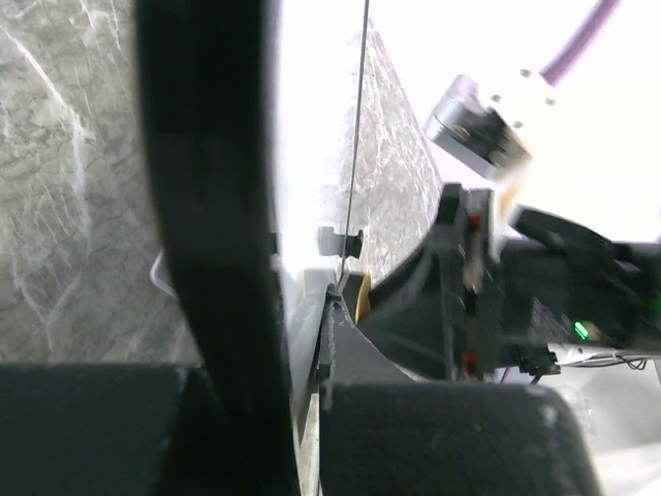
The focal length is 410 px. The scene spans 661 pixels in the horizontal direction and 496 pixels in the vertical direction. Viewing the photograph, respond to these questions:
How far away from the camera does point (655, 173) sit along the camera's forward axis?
693mm

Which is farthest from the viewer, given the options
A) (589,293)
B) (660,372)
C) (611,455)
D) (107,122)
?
(611,455)

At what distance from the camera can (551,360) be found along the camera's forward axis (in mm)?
590

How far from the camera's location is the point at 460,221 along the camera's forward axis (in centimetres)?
19.7

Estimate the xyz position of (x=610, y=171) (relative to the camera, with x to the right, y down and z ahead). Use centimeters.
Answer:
(50.6, -14.3, 71.8)

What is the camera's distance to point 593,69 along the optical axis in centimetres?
66.4

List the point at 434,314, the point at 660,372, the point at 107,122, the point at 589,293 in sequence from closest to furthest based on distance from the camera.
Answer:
the point at 589,293
the point at 434,314
the point at 107,122
the point at 660,372

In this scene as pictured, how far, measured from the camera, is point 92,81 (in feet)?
0.806

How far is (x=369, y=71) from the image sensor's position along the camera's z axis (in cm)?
62.9

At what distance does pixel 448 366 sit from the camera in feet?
0.738

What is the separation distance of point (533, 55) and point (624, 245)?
63.7 centimetres

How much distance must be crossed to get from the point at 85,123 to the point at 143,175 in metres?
0.042

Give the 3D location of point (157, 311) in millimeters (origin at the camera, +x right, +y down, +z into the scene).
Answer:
(-103, 37, 242)

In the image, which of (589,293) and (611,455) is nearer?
(589,293)

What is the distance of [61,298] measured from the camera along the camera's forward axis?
20.2 centimetres

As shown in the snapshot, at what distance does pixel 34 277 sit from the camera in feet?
0.639

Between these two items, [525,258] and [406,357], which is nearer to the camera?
[525,258]

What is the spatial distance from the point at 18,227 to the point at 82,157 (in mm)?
55

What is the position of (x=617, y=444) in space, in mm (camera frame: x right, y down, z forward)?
(778, 524, 1079)

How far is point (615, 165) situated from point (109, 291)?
81.8 centimetres

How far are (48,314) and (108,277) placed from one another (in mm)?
36

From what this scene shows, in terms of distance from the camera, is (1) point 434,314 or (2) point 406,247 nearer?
(1) point 434,314

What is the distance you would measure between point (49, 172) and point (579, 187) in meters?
0.824
